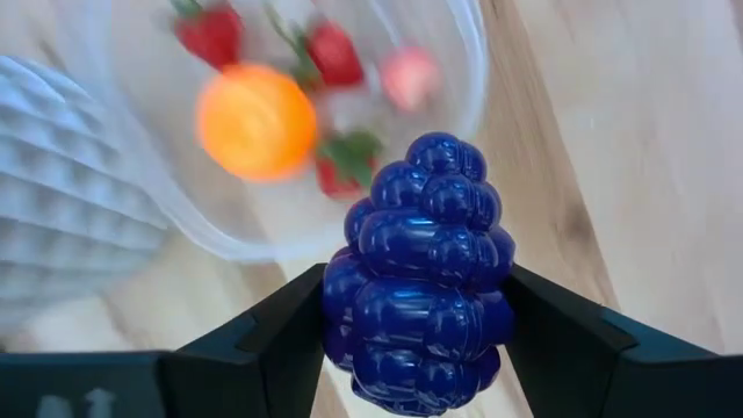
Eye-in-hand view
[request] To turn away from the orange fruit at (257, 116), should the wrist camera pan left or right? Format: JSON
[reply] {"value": "right"}
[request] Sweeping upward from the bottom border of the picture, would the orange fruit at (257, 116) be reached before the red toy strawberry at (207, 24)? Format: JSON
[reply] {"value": "yes"}
